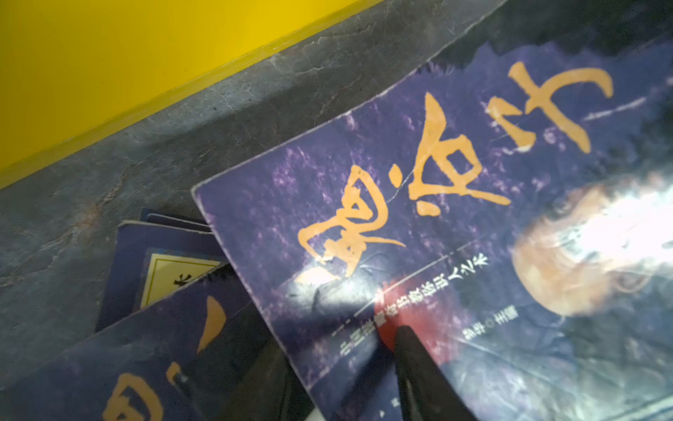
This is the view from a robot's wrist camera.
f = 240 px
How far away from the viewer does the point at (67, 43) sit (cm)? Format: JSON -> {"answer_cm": 14.1}
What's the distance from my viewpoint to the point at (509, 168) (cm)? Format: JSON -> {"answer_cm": 9.2}
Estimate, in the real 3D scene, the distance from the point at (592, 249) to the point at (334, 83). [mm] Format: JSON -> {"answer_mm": 183}
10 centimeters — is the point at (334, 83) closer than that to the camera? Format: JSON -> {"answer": false}
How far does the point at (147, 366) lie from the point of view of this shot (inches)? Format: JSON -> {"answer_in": 3.7}
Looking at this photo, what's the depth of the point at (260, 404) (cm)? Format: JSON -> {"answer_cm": 6.1}
